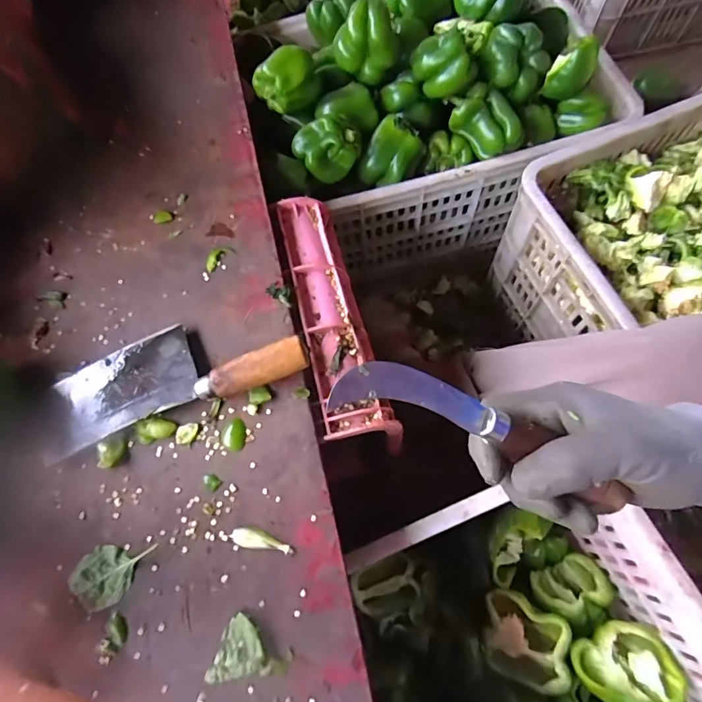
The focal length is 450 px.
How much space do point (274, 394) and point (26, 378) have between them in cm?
24.6

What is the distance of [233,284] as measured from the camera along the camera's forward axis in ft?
1.47

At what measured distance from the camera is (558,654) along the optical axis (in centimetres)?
46.5

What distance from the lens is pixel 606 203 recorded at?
59.5 centimetres

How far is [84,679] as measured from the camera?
0.34 m

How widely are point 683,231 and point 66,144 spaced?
738 millimetres

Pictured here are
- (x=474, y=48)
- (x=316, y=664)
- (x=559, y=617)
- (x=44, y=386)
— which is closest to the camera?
(x=316, y=664)

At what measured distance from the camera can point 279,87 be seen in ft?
1.73

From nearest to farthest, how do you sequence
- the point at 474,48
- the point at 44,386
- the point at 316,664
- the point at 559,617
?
the point at 316,664 < the point at 44,386 < the point at 559,617 < the point at 474,48

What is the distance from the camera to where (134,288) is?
17.92 inches

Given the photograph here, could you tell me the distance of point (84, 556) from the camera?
37.0 centimetres

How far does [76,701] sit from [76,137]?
1.770 feet

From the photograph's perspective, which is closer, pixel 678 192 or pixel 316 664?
pixel 316 664

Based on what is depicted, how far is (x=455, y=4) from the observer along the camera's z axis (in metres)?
0.60

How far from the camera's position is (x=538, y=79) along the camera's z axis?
554 mm

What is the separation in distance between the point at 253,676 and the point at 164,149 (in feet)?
1.75

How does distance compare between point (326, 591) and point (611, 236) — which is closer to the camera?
point (326, 591)

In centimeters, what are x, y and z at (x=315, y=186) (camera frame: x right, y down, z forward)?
(-4.6, -20.8, 55.3)

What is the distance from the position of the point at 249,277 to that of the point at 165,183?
16.7 cm

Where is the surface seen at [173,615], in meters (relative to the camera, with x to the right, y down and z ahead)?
(-0.141, 0.207, 0.355)

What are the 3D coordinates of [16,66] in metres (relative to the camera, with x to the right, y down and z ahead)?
(-0.342, -0.291, 0.435)

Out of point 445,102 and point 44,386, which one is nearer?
point 44,386

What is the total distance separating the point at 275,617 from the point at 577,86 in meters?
0.68
